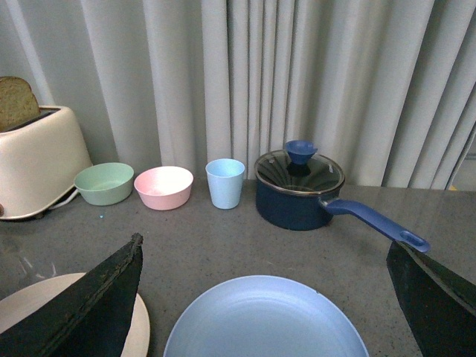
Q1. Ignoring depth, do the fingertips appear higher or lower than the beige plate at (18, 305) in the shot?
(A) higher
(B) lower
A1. (A)

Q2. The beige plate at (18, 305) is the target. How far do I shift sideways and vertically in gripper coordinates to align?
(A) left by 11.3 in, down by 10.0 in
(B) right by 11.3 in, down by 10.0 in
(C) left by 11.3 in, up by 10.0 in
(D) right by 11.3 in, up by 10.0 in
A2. (A)

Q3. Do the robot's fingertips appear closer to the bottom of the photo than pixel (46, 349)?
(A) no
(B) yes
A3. (A)

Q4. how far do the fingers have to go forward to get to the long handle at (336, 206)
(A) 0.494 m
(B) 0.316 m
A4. (B)

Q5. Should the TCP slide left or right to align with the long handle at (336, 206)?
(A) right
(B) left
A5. (A)

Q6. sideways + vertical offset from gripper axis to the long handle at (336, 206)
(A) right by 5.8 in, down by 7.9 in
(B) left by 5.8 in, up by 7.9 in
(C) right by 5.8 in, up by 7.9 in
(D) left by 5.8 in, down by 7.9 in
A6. (A)

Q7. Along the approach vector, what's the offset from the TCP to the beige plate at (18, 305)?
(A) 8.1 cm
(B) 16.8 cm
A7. (B)

